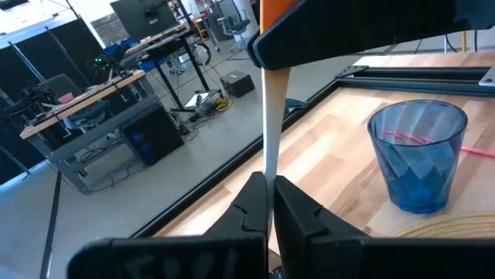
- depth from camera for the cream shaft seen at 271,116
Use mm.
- About 94 mm.
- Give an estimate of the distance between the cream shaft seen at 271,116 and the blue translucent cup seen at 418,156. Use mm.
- About 224 mm.
